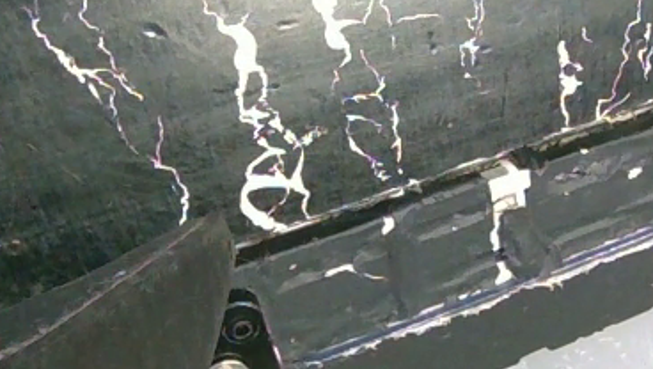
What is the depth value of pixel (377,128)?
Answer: Around 309 millimetres.
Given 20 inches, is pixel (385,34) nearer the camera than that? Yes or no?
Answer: Yes.
